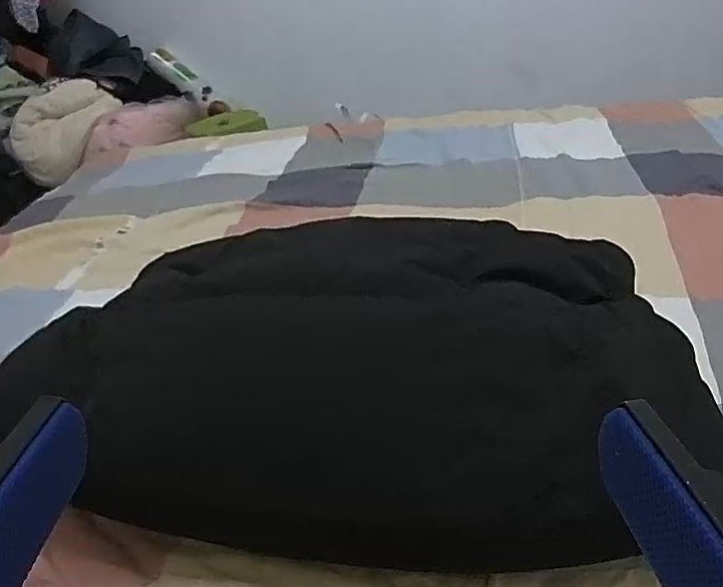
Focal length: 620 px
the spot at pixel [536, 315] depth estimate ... 40.7 centimetres
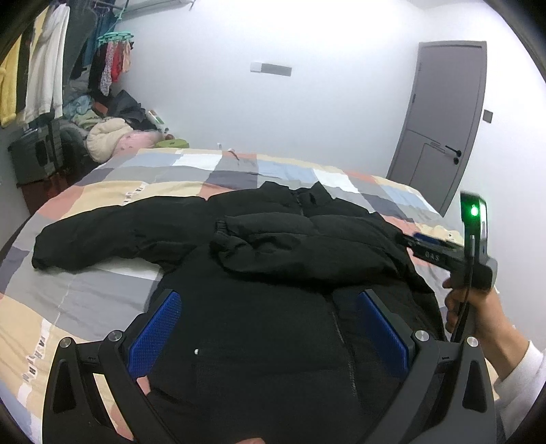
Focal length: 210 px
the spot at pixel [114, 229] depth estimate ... 33.1 centimetres
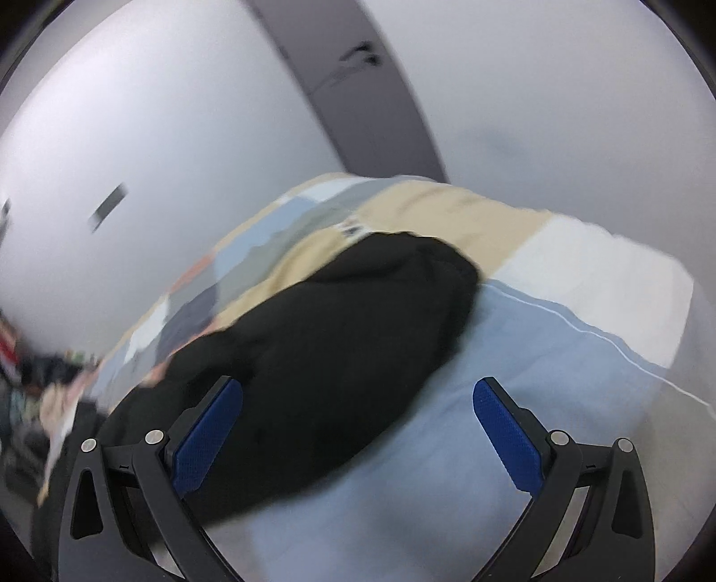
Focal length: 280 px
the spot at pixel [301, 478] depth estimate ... 14.1 centimetres
